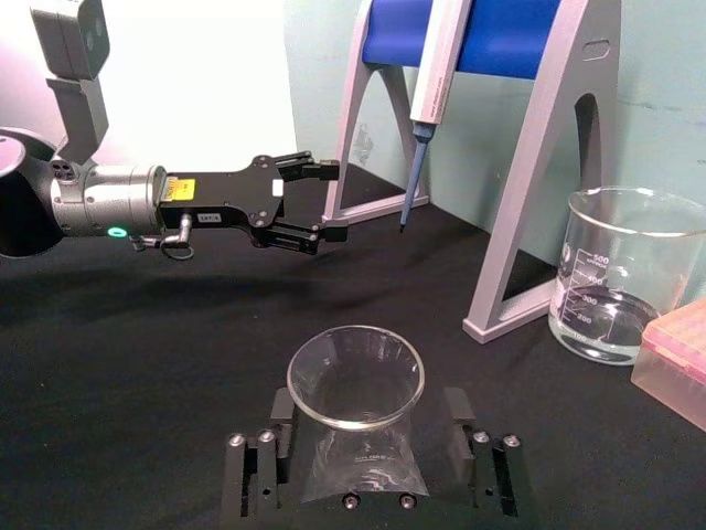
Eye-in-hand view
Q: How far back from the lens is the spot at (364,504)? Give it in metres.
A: Close to 0.10 m.
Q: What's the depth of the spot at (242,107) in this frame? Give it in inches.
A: Roughly 39 in from the viewpoint.
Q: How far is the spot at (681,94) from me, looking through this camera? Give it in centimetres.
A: It's about 33 cm away.
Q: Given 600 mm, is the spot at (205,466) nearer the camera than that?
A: yes
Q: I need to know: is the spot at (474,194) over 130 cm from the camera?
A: no
